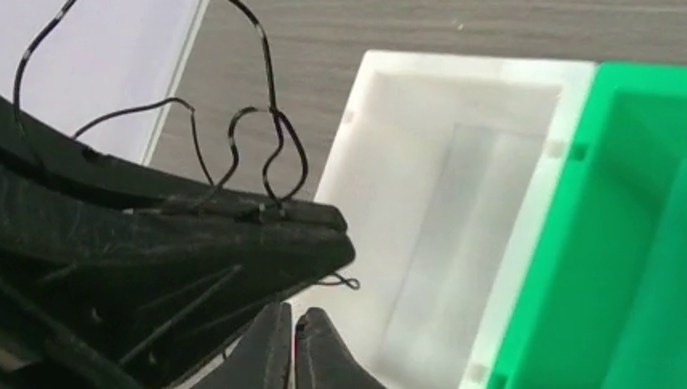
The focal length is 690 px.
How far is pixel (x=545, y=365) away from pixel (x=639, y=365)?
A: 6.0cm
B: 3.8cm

A

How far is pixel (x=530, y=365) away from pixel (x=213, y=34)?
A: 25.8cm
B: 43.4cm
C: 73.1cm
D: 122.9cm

B

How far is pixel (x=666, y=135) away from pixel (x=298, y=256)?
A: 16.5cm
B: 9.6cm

A

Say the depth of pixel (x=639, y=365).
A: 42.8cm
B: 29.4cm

B

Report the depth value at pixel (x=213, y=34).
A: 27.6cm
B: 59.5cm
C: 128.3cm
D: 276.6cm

B

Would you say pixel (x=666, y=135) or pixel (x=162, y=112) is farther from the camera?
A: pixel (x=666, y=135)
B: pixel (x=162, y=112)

B

